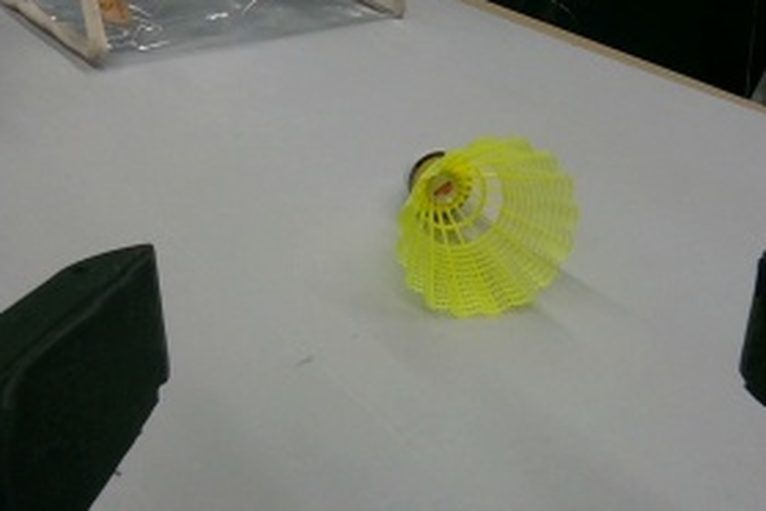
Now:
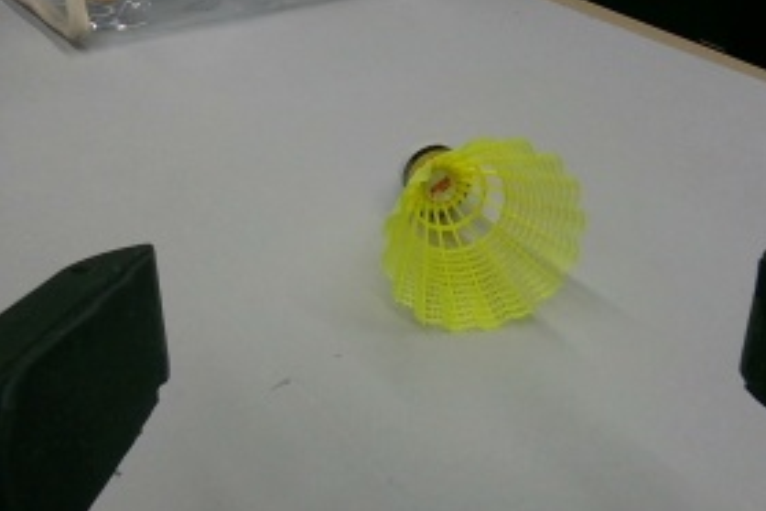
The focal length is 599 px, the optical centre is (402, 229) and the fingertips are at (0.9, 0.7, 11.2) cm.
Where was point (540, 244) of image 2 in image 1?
[537, 238]
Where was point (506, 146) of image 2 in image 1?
[506, 147]
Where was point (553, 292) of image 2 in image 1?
[549, 281]
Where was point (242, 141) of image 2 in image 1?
[255, 151]
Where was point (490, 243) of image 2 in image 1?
[490, 239]
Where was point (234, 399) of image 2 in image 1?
[258, 375]
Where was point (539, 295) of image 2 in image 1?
[537, 284]
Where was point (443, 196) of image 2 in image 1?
[446, 199]
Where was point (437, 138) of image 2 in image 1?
[438, 147]
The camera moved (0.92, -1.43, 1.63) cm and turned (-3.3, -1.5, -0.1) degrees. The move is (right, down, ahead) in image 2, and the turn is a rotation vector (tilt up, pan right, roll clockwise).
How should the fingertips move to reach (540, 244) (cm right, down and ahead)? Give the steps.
Same point in image 1: (537, 238)
Lens distortion: small
Without the rotation = (537, 238) rotated by (3.3, 1.5, 0.1) degrees = (554, 204)
Disparity in y = 204 - 244 = -40 px
Pixels from centre = 204 - 229 = -25 px
Depth = (focal length * move down - pixels from centre * move ahead) / disparity = (599 * (-1.43) - (-25) * 1.63) / (-40) = (-856.57 - (-40.75)) / (-40) = -815.82 / (-40) = 20.4 cm
Right of the camera = (x - centre x) * depth / focal length = (540 - 402) * 20.4 / 599 = 4.7 cm
Down from the camera = (y - centre y) * depth / focal length = (244 - 229) * 20.4 / 599 = 0.5 cm
Offset = (right, down, depth) - fingertips = (4.7, 0.5, 20.4) - (0.9, 0.7, 11.2) = (3.8, -0.2, 9.2) cm
If I closed now, would that point be between the fingertips? no
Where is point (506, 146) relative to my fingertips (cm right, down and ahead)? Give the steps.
Same point in image 1: (506, 147)
Lens distortion: small
Without the rotation = (506, 147) rotated by (3.3, 1.5, 0.1) degrees = (523, 111)
Disparity in y = 111 - 146 = -35 px
Pixels from centre = 111 - 229 = -118 px
Depth = (focal length * move down - pixels from centre * move ahead) / disparity = (599 * (-1.43) - (-118) * 1.63) / (-35) = (-856.57 - (-192.34)) / (-35) = -664.23 / (-35) = 19.0 cm
Right of the camera = (x - centre x) * depth / focal length = (506 - 402) * 19.0 / 599 = 3.3 cm
Down from the camera = (y - centre y) * depth / focal length = (146 - 229) * 19.0 / 599 = -2.6 cm
Offset = (right, down, depth) - fingertips = (3.3, -2.6, 19.0) - (0.9, 0.7, 11.2) = (2.4, -3.3, 7.8) cm
If I closed now, would that point be between the fingertips? no
